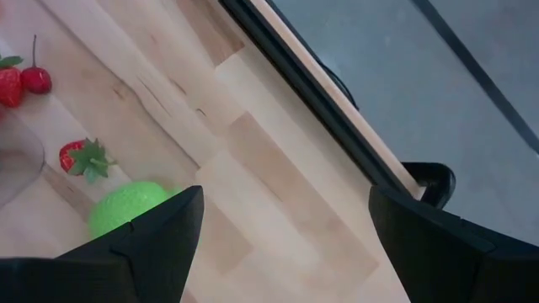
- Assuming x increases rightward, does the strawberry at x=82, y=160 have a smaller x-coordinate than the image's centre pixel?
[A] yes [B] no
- [A] yes
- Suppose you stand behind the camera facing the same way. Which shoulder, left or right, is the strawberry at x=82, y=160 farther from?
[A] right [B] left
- [A] right
